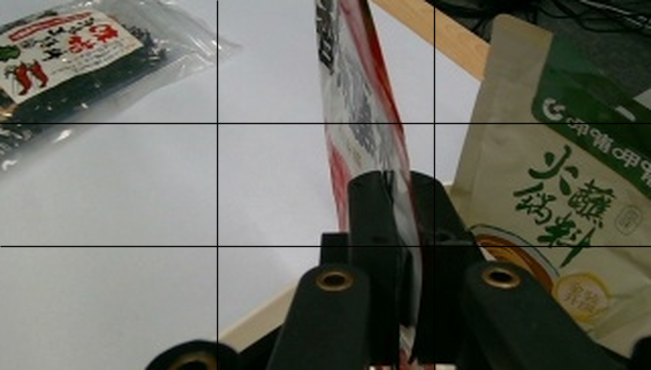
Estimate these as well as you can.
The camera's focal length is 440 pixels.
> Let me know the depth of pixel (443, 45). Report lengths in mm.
482 mm
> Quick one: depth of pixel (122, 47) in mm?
437 mm
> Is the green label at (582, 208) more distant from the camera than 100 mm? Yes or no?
yes
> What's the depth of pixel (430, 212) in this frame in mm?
88 mm
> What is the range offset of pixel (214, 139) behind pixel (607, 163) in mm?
195 mm
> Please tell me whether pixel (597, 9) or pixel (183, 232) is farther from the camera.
pixel (597, 9)
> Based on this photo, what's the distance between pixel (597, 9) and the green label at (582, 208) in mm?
1834 mm
